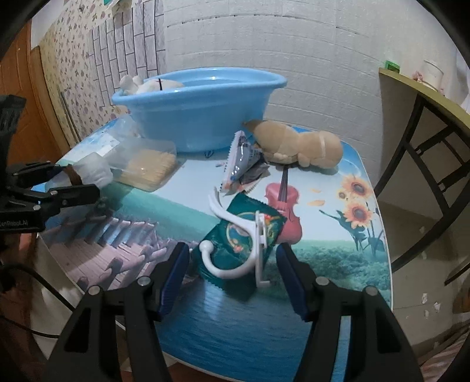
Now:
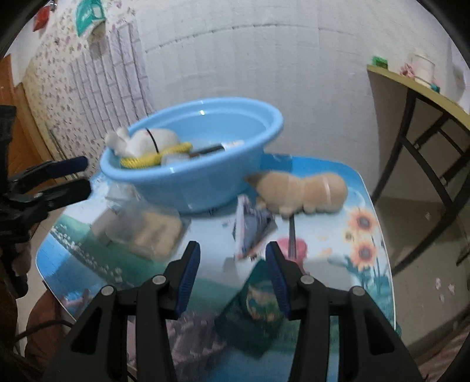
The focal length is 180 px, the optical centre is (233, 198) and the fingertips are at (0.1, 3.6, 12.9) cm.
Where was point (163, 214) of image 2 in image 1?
[161, 151]
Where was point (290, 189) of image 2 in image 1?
[287, 136]
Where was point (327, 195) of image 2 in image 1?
[322, 148]
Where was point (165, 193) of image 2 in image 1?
[165, 125]
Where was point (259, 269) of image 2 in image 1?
[242, 199]
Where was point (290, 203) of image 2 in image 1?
[285, 150]
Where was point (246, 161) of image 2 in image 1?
[248, 102]
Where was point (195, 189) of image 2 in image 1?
[195, 124]
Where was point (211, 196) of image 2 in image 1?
[209, 135]
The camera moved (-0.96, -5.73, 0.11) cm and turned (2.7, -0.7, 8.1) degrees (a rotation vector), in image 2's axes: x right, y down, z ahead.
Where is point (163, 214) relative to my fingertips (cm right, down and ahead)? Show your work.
In image 1: (161, 151)
Lens distortion: too large to triangulate
Depth ~ 20.6 cm
Right of the camera ~ -8.4 cm
Down from the camera ~ 2.0 cm
Offset = (right, down, depth) - fingertips = (-8.4, 2.0, 20.6) - (0.1, 3.6, 12.9) = (-8.5, -1.6, 7.7) cm
Between the fingers? no
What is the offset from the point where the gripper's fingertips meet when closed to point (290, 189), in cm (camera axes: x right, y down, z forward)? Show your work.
In image 1: (287, 136)
Lens distortion: too large to triangulate
Depth ~ 18.3 cm
Right of the camera ~ 6.1 cm
Down from the camera ~ -0.9 cm
Offset = (right, down, depth) - fingertips = (6.1, -0.9, 18.3) - (0.1, 3.6, 12.9) = (6.0, -4.5, 5.4) cm
Between the fingers? no
